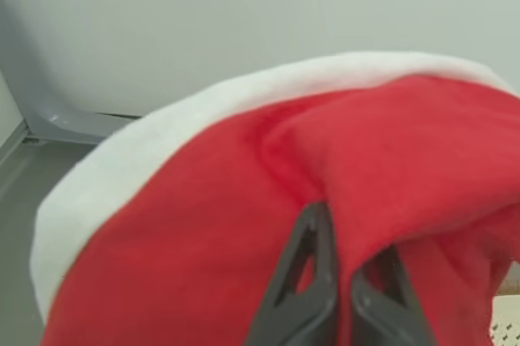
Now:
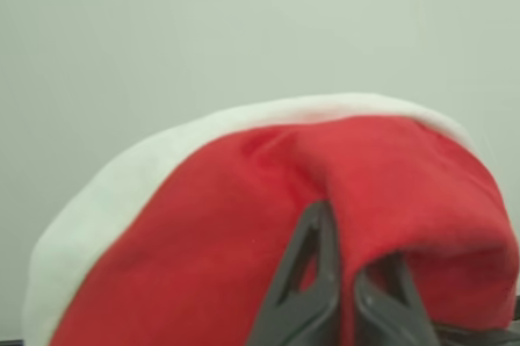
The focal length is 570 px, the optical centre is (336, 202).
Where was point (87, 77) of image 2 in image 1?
out of view
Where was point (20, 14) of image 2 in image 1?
out of view
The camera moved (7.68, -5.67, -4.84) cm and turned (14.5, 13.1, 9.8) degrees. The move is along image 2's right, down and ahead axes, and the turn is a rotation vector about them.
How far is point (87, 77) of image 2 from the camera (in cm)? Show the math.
Same point in image 1: out of view, so can't triangulate
Depth ≈ 60.2 cm
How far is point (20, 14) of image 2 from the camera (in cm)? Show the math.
Same point in image 1: out of view, so can't triangulate
Depth ≈ 55.9 cm
